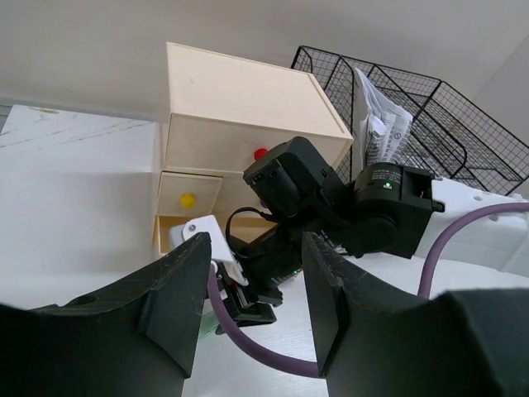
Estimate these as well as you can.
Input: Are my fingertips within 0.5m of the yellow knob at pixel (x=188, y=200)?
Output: yes
